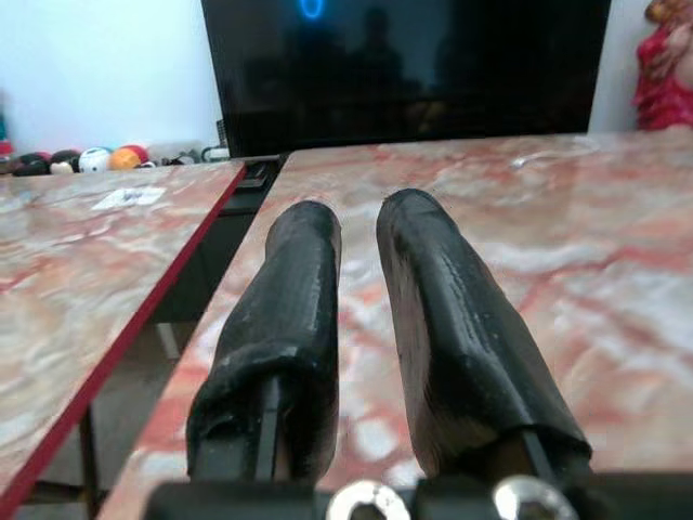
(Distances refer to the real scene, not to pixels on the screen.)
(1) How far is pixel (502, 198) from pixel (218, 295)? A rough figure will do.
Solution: about 403 millimetres
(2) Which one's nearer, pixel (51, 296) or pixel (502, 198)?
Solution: pixel (51, 296)
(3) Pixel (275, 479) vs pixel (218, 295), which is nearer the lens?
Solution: pixel (275, 479)
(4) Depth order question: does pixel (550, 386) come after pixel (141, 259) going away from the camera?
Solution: nope
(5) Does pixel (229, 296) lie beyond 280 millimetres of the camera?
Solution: yep
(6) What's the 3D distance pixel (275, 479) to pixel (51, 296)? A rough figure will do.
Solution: about 493 millimetres
